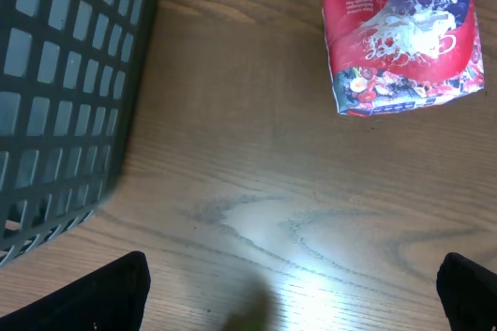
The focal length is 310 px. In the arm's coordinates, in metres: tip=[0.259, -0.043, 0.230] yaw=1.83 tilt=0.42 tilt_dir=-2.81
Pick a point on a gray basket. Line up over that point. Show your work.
Gray basket: pixel (68, 37)
Going straight down, the gripper lands at: (297, 185)
Error right in the image ≈ -0.159 m
Error up in the image ≈ 0.116 m
Image right, in the arm's axes = (cos(yaw), sin(yaw)) = (cos(1.83), sin(1.83)) = (-0.256, 0.967)
Image up, in the arm's axes = (-sin(yaw), cos(yaw)) = (-0.967, -0.256)
Move = error right · image right + error up · image up = -0.159 · (-0.256, 0.967) + 0.116 · (-0.967, -0.256) = (-0.071, -0.183) m
Target = tip + move = (0.259, -0.043) + (-0.071, -0.183) = (0.188, -0.226) m
Distance to move = √((-0.071)² + (-0.183)²) = 0.196 m
Already lined up (within 0.02 m)? 0.196 ≥ 0.02, so no
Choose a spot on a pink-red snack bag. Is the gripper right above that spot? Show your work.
Pink-red snack bag: pixel (404, 39)
Going straight down, the gripper lands at: (297, 185)
Error right in the image ≈ 0.092 m
Error up in the image ≈ 0.136 m
Image right, in the arm's axes = (cos(yaw), sin(yaw)) = (cos(1.83), sin(1.83)) = (-0.256, 0.967)
Image up, in the arm's axes = (-sin(yaw), cos(yaw)) = (-0.967, -0.256)
Move = error right · image right + error up · image up = 0.092 · (-0.256, 0.967) + 0.136 · (-0.967, -0.256) = (-0.155, 0.054) m
Target = tip + move = (0.259, -0.043) + (-0.155, 0.054) = (0.104, 0.011) m
Distance to move = √((-0.155)² + 0.054²) = 0.164 m
Lined up (within 0.02 m)? 0.164 ≥ 0.02, so no
